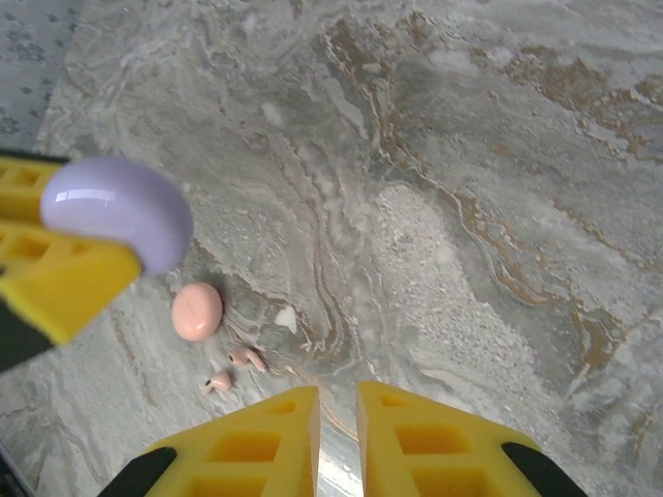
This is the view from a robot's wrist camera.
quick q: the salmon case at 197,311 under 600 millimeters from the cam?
Yes.
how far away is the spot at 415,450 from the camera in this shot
Around 7.1 centimeters.
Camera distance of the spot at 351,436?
Maybe 26.7 centimeters.
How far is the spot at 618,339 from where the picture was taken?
About 20.5 centimeters from the camera.
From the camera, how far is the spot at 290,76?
35.3 centimeters from the camera.
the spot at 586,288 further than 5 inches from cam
Yes.
